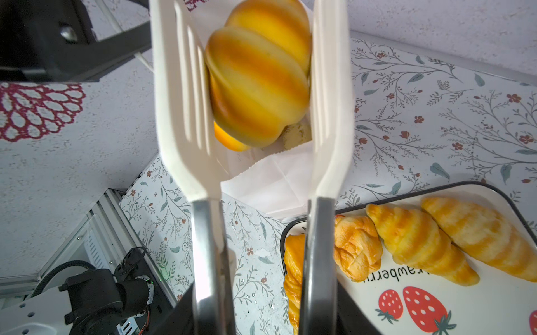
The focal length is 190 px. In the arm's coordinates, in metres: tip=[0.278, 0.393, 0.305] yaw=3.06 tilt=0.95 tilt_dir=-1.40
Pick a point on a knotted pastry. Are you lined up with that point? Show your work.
Knotted pastry: at (356, 249)
Where the gripper would land if lowered straight down: (315, 259)
Error right in the image ~ 0.066 m
Error up in the image ~ 0.014 m
Image right, in the arm's axes = (cos(yaw), sin(yaw)) = (cos(3.06), sin(3.06)) = (-0.997, 0.082)
Image up, in the arm's axes = (-sin(yaw), cos(yaw)) = (-0.082, -0.997)
Move = error right * image right + error up * image up = 0.066 * (-0.997, 0.082) + 0.014 * (-0.082, -0.997) = (-0.067, -0.009) m
Goal = tip + move = (0.278, 0.393) + (-0.067, -0.009) = (0.211, 0.384) m
Length of the move = sqrt((-0.067)**2 + (-0.009)**2) = 0.068 m
Lined up (within 0.02 m)? 0.068 >= 0.02, so no
